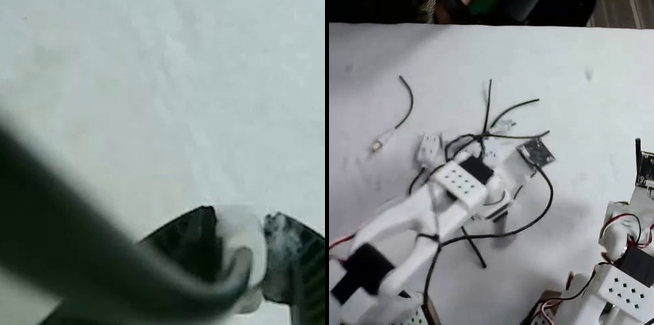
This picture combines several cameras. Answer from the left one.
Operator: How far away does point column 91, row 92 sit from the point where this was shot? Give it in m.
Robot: about 0.208 m
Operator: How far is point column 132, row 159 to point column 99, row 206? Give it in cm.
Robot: about 1.9 cm
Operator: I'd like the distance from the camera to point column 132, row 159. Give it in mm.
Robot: about 204 mm
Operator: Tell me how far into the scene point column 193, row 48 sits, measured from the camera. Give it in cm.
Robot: about 21.2 cm
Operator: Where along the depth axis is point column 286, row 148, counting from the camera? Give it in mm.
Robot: about 206 mm
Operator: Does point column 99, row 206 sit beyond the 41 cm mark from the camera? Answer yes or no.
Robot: no
